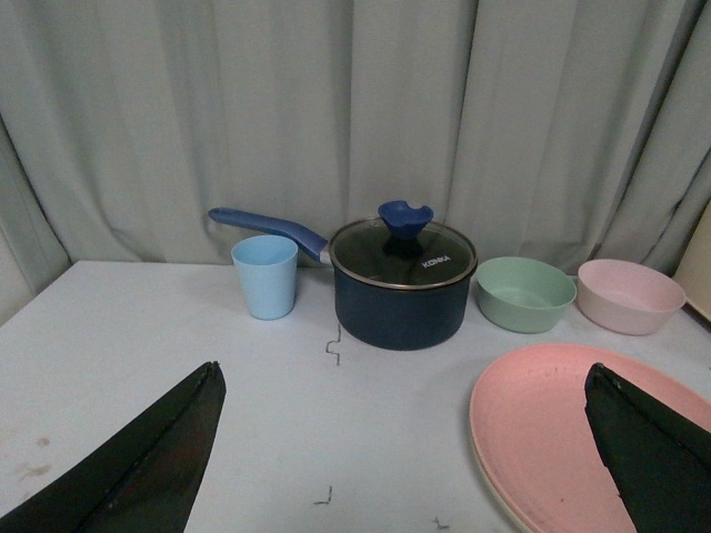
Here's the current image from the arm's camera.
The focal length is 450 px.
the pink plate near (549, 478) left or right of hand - Right.
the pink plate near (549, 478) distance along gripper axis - 149 millimetres.
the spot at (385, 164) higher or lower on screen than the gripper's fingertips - Higher.
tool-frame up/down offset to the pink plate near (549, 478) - Down: 254 millimetres.
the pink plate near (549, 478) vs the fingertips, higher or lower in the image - Lower.
